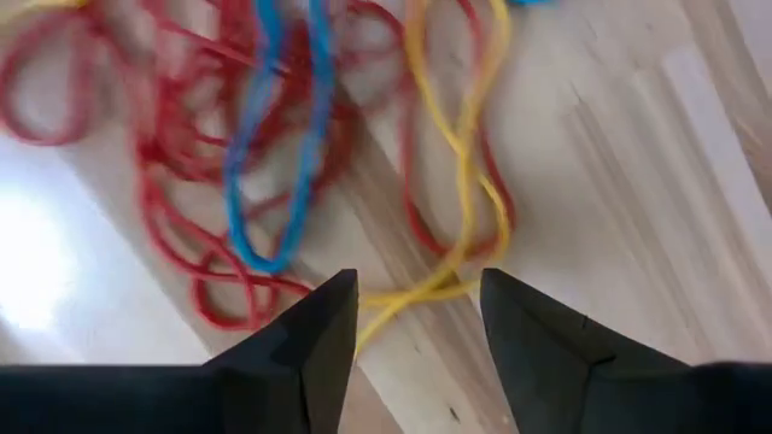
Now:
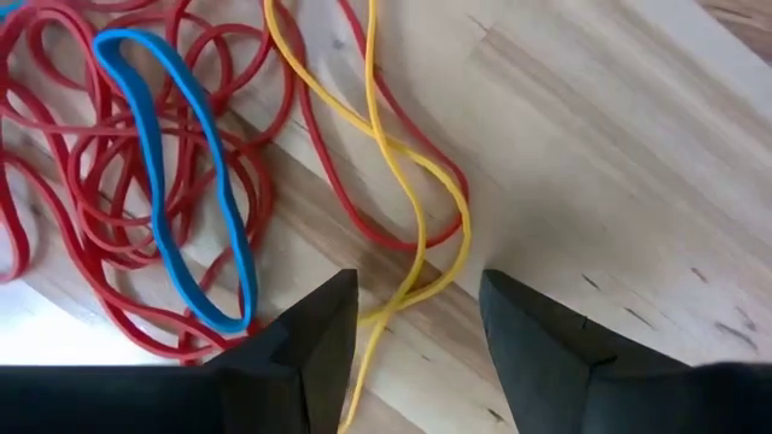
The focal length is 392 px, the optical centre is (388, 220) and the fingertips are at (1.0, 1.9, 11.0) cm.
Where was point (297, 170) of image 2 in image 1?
[374, 151]
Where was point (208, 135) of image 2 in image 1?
[316, 93]
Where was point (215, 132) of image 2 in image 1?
[325, 93]
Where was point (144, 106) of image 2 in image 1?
[273, 46]
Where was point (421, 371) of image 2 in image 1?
[409, 360]
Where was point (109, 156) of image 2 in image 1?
[207, 71]
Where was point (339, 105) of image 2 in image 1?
[438, 113]
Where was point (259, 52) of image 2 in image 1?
[389, 39]
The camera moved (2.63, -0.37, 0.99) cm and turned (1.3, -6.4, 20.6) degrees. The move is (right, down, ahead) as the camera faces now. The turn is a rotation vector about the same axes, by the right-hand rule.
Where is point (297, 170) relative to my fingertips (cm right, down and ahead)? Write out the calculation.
Same point in image 1: (374, 151)
Lens distortion: small
Corrected for the turn = (374, 151) rotated by (-1.3, 6.4, -20.6) degrees = (395, 162)
Parallax in x = 395 - 297 = 98 px
Pixels from centre = 395 - 388 = 7 px
Depth = (focal length * move right - pixels from centre * move ahead) / parallax = (392 * 2.63 - 7 * 0.99) / 98 = (1030.96 - 6.93) / 98 = 1024.03 / 98 = 10.4 cm
Right of the camera = (x - centre x) * depth / focal length = (297 - 388) * 10.4 / 392 = -2.4 cm
Down from the camera = (y - centre y) * depth / focal length = (170 - 220) * 10.4 / 392 = -1.3 cm
From the fingertips = (right, down, depth) - fingertips = (-2.4, -1.3, 10.4) - (1.0, 1.9, 11.0) = (-3.4, -3.2, -0.6) cm
Between the fingers? no
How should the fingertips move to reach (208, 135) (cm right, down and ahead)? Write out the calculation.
Same point in image 1: (316, 93)
Lens distortion: small
Corrected for the turn = (316, 93) rotated by (-1.3, 6.4, -20.6) degrees = (323, 130)
Parallax in x = 323 - 208 = 115 px
Pixels from centre = 323 - 388 = -65 px
Depth = (focal length * move right - pixels from centre * move ahead) / parallax = (392 * 2.63 - (-65) * 0.99) / 115 = (1030.96 - (-64.35)) / 115 = 1095.31 / 115 = 9.5 cm
Right of the camera = (x - centre x) * depth / focal length = (208 - 388) * 9.5 / 392 = -4.4 cm
Down from the camera = (y - centre y) * depth / focal length = (135 - 220) * 9.5 / 392 = -2.1 cm
From the fingertips = (right, down, depth) - fingertips = (-4.4, -2.1, 9.5) - (1.0, 1.9, 11.0) = (-5.4, -4.0, -1.5) cm
Between the fingers? no
